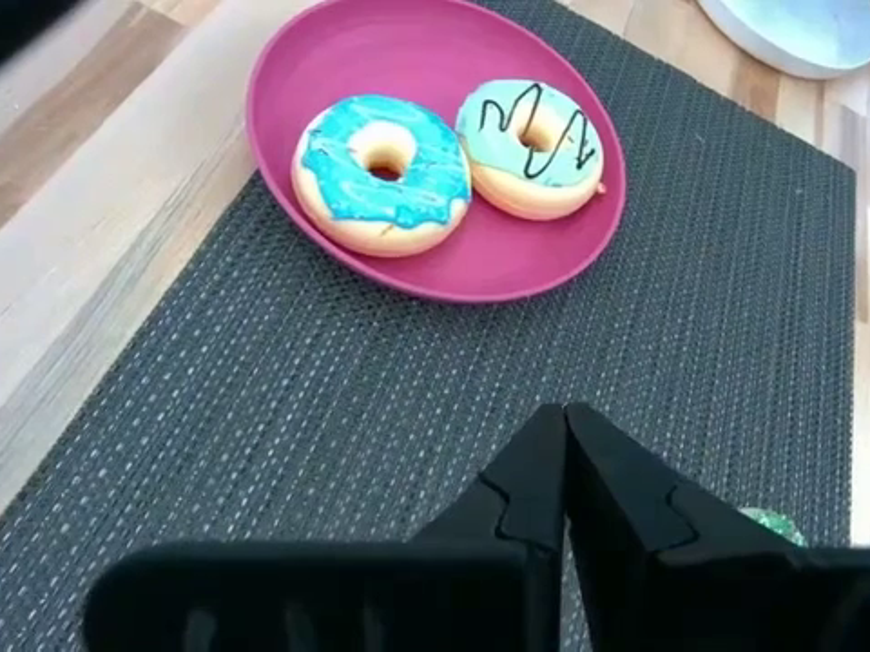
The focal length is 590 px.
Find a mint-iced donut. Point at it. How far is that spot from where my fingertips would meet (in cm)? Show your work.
Where the fingertips would meet: at (567, 435), depth ≈ 11.0 cm
Mint-iced donut: at (531, 142), depth ≈ 32.1 cm
Forward = object depth - fingertip depth = 32.1 - 11.0 = 21.1 cm
Right of the fingertips ≈ 0.0 cm
Down from the fingertips ≈ -12.3 cm
Straight-line distance = √(forward² + right² + down²) = √(21.1² + 0.0² + (-12.3)²) = 24.4 cm
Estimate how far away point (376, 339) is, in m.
0.271
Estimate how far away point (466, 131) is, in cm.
29.7
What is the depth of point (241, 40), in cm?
31.2
